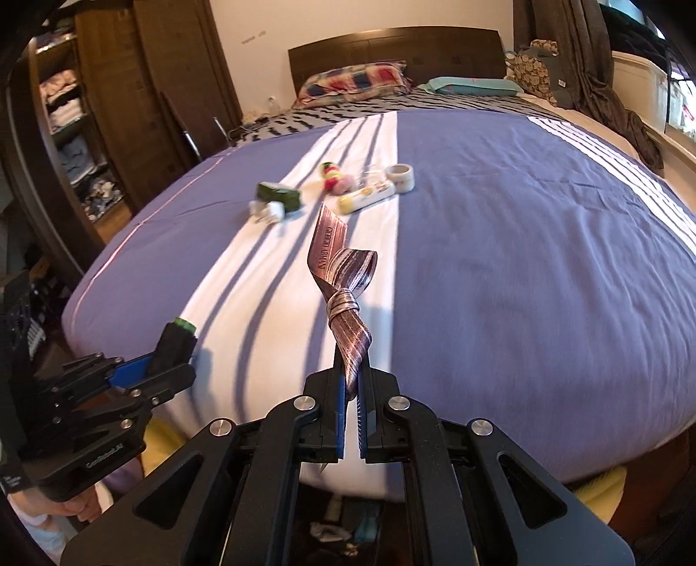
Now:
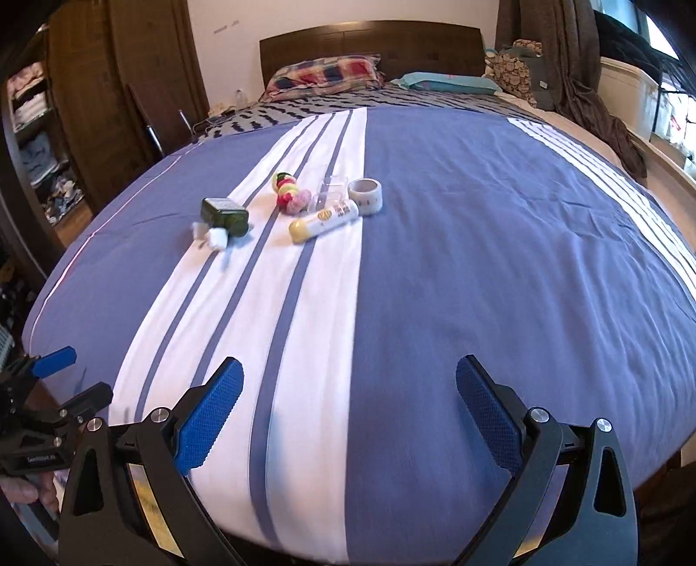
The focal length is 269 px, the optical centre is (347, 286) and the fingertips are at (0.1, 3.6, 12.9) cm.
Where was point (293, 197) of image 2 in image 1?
[339, 180]
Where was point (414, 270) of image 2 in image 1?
[442, 229]
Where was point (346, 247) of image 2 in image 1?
[386, 215]
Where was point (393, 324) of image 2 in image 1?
[425, 265]
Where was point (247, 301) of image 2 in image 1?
[303, 256]
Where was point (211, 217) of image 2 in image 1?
[268, 197]
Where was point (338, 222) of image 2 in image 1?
[378, 198]
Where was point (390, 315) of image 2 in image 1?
[423, 259]
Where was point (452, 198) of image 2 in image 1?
[473, 180]
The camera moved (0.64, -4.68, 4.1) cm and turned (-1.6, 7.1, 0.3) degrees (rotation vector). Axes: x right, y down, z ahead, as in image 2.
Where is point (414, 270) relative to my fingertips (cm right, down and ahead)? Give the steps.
Same point in image 1: (442, 229)
Lens distortion: too large to triangulate
Depth by eye ≈ 19.4 cm
Right of the camera ≈ 5.0 cm
Down from the camera ≈ -1.2 cm
From the fingertips = (right, down, depth) - fingertips = (5.0, -1.2, 19.4) - (0.1, 3.6, 12.9) = (4.9, -4.8, 6.5) cm
Is that point where the fingertips would close? no
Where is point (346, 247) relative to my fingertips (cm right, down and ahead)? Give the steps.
Same point in image 1: (386, 215)
Lens distortion: too large to triangulate
Depth by eye ≈ 22.6 cm
Right of the camera = (x - centre x) · depth / focal length = (346 - 347) · 22.6 / 269 = -0.1 cm
Down from the camera = (y - centre y) · depth / focal length = (247 - 286) · 22.6 / 269 = -3.3 cm
From the fingertips = (right, down, depth) - fingertips = (-0.1, -3.3, 22.6) - (0.1, 3.6, 12.9) = (-0.2, -6.9, 9.7) cm
Is that point where the fingertips would close? no
